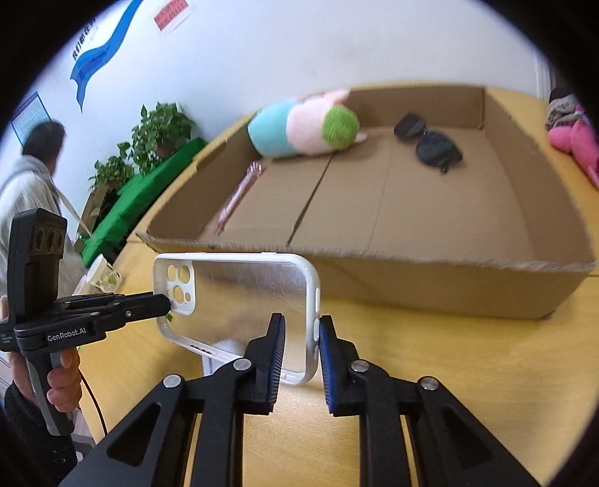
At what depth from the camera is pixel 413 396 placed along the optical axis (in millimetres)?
61

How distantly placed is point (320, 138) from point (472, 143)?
0.235m

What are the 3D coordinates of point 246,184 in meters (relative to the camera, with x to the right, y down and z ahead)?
(-0.087, -0.120, 0.352)

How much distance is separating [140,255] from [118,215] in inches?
25.16

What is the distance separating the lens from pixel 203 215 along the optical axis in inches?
13.17

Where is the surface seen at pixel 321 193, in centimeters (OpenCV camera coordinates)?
(2.6, -8.2, 28.0)

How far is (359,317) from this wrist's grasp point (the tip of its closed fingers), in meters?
0.067

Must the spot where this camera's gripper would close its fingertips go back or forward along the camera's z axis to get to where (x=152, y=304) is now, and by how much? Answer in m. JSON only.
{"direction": "forward", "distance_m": 0.025}

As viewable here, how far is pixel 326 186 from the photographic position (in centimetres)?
28.5

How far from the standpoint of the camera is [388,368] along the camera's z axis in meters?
0.144

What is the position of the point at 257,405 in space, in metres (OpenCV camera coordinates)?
(-0.014, 0.047, 0.062)

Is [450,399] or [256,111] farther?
[256,111]

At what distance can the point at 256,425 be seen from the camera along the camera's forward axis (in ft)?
0.483

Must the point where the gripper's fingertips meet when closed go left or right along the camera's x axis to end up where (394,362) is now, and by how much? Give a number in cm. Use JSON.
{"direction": "right", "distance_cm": 6.7}

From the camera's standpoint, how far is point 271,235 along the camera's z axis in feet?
0.867

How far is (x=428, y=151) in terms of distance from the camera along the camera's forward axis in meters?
0.224

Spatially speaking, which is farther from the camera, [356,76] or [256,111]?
[256,111]

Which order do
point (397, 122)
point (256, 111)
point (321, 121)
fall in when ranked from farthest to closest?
1. point (256, 111)
2. point (397, 122)
3. point (321, 121)

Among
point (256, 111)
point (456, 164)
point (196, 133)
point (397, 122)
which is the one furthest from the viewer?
point (196, 133)

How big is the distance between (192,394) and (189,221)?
0.992 feet

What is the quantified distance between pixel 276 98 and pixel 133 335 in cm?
96.7

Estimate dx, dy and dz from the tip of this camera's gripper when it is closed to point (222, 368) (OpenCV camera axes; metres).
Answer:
(-0.029, 0.002, -0.057)

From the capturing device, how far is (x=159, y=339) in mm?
244

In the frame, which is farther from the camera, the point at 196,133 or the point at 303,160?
the point at 196,133

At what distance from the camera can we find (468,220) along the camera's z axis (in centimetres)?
17.8

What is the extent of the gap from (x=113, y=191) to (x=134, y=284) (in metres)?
1.313

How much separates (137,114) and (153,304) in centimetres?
160.2
